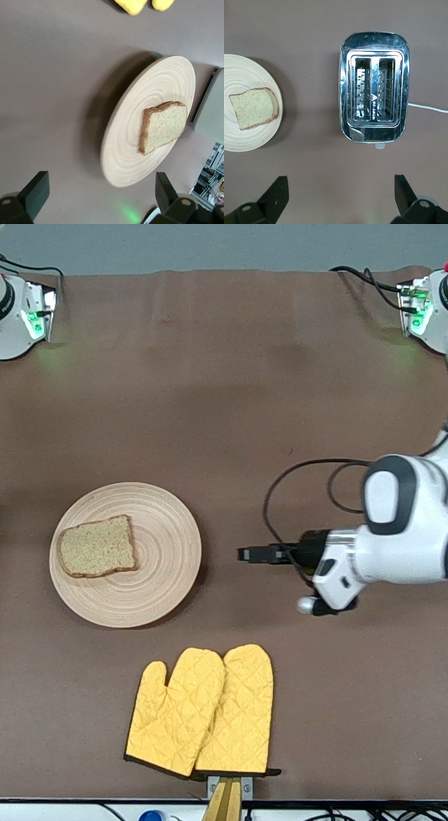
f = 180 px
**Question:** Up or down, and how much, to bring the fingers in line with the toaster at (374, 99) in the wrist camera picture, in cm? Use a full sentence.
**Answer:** In the wrist view, the vertical jog that puts the tool tip in line with the toaster at (374, 99) is 6.1 cm up.

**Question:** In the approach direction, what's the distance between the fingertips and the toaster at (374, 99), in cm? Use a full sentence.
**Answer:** Moving straight along its axis, the tool tip reaches the level of the toaster at (374, 99) after 25.0 cm.

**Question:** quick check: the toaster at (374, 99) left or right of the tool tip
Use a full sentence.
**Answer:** To reach the toaster at (374, 99), the hand has to go right.

